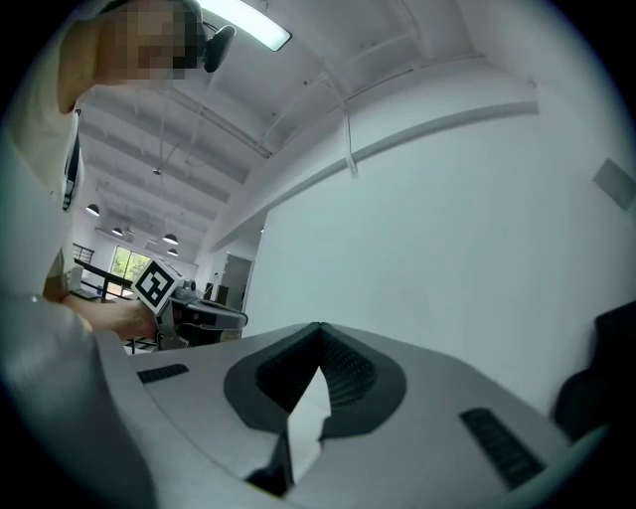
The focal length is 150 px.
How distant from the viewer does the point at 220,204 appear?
3.59 m

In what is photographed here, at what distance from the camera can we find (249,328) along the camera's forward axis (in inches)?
42.00

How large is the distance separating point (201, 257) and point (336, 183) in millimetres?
5964

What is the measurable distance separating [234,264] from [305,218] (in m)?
4.40

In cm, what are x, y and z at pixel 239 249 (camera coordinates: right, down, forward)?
(-252.1, -16.7, 449.2)

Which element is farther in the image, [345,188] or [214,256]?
[214,256]

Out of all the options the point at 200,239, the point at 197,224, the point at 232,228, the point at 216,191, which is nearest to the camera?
the point at 232,228

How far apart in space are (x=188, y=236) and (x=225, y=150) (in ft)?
14.03

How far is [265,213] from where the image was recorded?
5.207 feet

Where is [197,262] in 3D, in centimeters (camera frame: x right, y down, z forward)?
(-486.1, 34.8, 506.3)

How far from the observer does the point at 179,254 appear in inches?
178.60

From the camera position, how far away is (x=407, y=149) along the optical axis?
0.62 meters

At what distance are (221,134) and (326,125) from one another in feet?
6.47

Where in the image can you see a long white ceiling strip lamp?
(244, 22)

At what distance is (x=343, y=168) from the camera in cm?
91.2

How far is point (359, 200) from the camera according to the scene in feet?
2.43

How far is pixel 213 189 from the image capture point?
316.4 cm

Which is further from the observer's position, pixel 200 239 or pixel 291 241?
pixel 200 239
